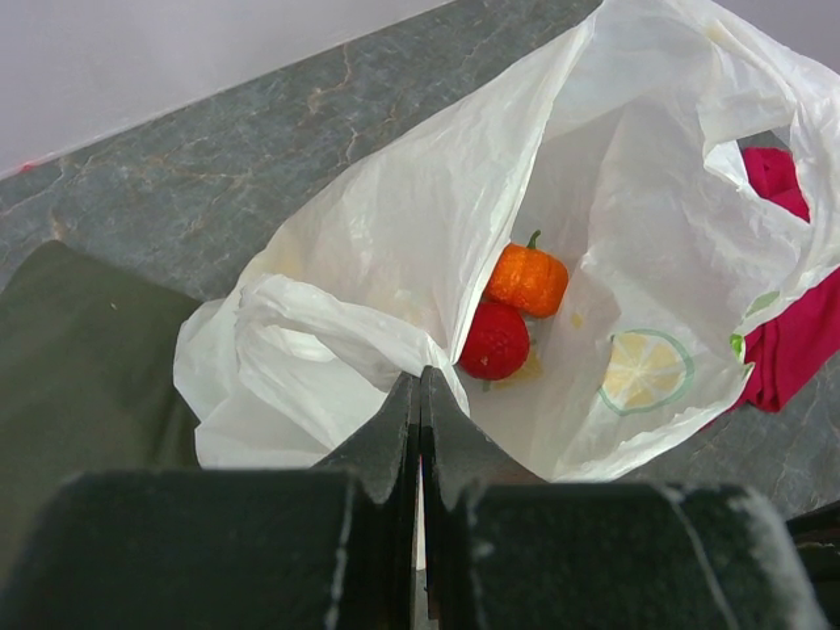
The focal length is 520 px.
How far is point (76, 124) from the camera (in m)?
0.444
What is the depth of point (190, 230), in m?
0.451
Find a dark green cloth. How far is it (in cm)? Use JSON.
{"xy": [92, 400], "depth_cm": 35.3}
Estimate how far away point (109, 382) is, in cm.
36.1
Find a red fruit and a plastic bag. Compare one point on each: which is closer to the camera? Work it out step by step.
Red fruit: pixel (496, 347), depth ≈ 41.3 cm
Plastic bag: pixel (339, 331), depth ≈ 15.7 cm
Comparison: 15.7 < 41.3
Closer to the camera: plastic bag
